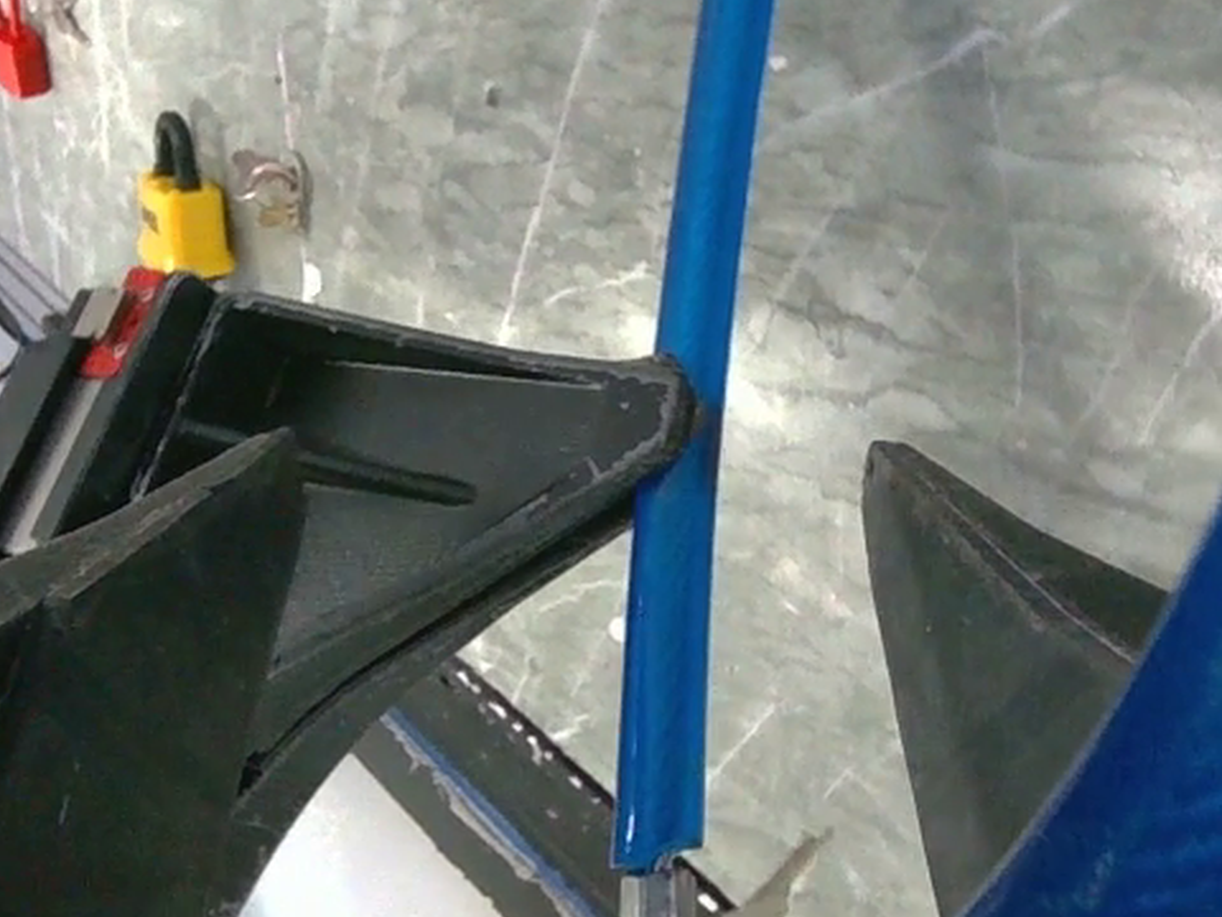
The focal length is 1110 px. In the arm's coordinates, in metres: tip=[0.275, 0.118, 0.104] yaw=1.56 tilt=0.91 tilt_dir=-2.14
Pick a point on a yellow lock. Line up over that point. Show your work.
Yellow lock: at (184, 205)
Going straight down, the gripper lands at: (692, 405)
Gap right in the picture: about -0.319 m
Gap up in the picture: about -0.061 m (as if seen from straight overhead; perspective puts the point's pixel above the landing spot)
Picture right, in the arm's axes = (cos(yaw), sin(yaw)) = (cos(1.56), sin(1.56)) = (0.011, 1.000)
Picture up, in the arm's axes = (-sin(yaw), cos(yaw)) = (-1.000, 0.011)
Move = gap right * picture right + gap up * picture up = -0.319 * (0.011, 1.000) + (-0.061) * (-1.000, 0.011) = (0.057, -0.320) m
Goal = tip + move = (0.275, 0.118) + (0.057, -0.320) = (0.332, -0.202) m
Length of the move = sqrt(0.057^2 + (-0.320)^2) = 0.325 m
Already lined up (within 0.02 m)? 0.325 >= 0.02, so no
